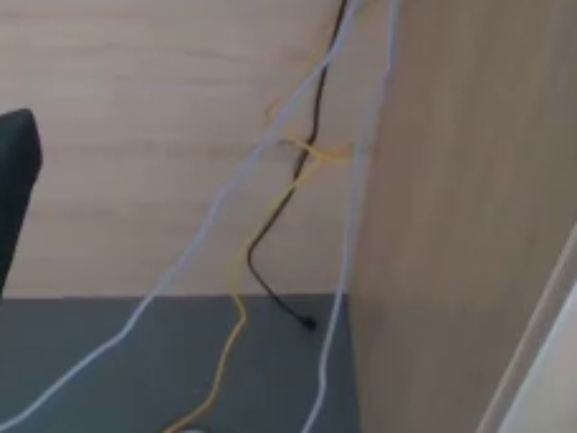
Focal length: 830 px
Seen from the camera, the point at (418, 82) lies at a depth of 31.6 inches.
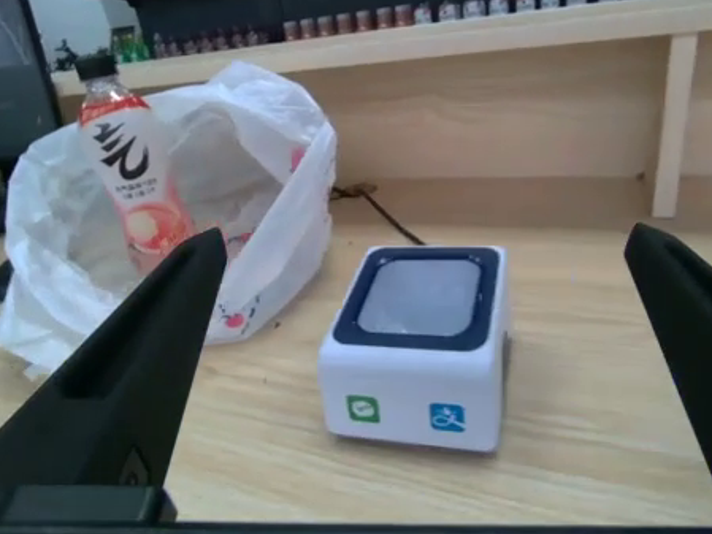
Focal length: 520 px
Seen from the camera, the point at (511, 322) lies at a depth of 14.0 inches.
